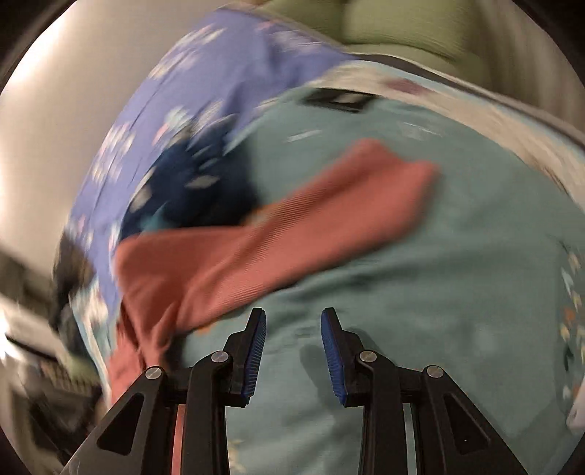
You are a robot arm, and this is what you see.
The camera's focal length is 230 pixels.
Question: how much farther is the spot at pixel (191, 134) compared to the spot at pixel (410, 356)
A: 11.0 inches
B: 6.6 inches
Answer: B

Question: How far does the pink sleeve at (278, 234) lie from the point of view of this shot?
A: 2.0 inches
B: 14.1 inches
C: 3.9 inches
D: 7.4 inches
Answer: D

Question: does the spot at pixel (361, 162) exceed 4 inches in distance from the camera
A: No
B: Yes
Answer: B

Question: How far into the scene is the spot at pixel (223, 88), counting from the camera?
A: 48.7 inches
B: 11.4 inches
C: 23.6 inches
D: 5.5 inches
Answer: C

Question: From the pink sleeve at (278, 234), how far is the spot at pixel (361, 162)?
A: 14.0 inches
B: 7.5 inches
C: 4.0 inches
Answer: C

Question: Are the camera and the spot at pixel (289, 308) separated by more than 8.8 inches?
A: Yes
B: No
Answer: B

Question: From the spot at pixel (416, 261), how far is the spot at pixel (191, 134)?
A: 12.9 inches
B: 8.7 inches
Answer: A

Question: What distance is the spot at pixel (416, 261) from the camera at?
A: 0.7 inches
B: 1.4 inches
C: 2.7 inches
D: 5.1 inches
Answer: D

